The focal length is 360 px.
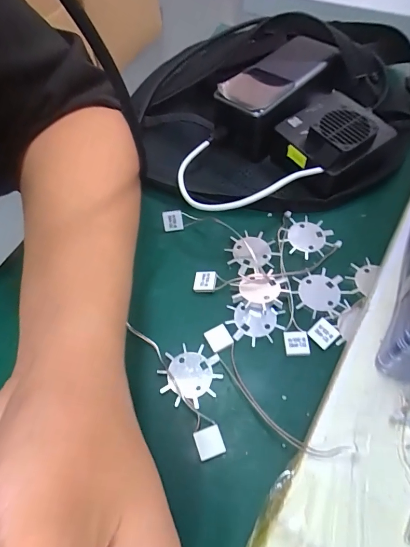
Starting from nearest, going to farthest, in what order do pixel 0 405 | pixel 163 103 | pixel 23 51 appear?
pixel 0 405 → pixel 23 51 → pixel 163 103

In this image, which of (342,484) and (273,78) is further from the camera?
(273,78)

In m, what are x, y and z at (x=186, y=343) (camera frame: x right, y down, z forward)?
(-0.013, 0.048, 0.246)

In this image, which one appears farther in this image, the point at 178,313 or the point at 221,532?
the point at 178,313

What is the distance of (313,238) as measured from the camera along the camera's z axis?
285 millimetres

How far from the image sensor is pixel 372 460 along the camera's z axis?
7.34 inches

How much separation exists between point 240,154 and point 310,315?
0.555 ft

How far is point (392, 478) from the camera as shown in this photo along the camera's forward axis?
18.2cm

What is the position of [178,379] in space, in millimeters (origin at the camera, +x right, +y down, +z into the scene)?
(-17, 68, 233)

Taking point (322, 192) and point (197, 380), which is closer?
point (197, 380)

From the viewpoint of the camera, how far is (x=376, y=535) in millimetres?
170

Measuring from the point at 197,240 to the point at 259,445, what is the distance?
0.516 ft

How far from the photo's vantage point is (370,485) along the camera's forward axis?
0.594ft

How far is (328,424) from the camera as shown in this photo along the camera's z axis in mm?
196

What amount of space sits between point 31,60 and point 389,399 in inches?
11.43

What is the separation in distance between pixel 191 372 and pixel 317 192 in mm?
176

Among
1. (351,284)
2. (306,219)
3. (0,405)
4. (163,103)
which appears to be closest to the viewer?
(0,405)

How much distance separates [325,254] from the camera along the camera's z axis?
27.9cm

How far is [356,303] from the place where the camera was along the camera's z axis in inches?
9.87

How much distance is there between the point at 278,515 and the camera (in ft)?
0.570

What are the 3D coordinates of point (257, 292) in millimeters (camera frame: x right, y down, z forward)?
(37, 13, 255)

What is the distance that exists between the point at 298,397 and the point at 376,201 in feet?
0.598
